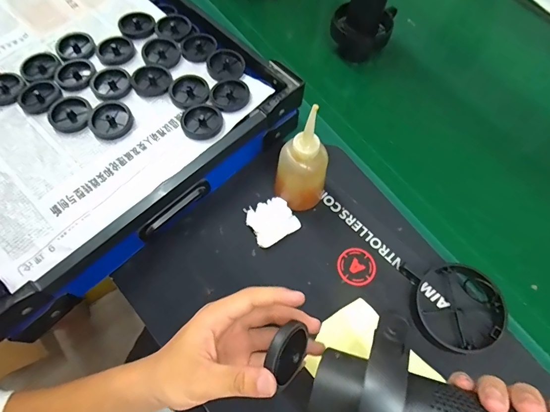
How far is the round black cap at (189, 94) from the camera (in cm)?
48.5
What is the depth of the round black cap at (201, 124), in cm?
46.4
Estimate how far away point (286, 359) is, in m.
0.279
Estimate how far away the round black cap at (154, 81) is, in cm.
49.6
